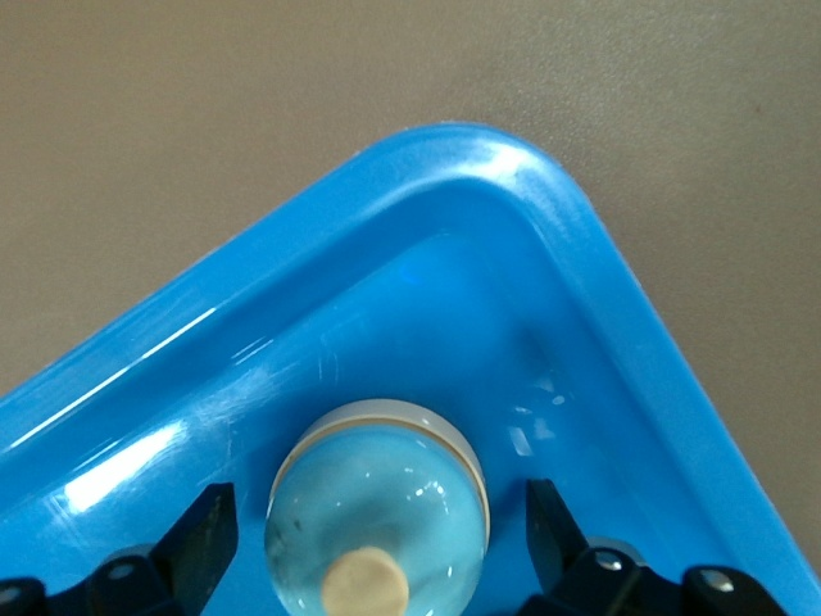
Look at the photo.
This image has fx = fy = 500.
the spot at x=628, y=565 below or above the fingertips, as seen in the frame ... Below.
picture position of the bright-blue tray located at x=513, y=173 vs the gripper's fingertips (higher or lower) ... Higher.
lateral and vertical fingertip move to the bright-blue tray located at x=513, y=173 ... Right 0.033m and up 0.096m.
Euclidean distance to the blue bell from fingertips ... 0.044m.
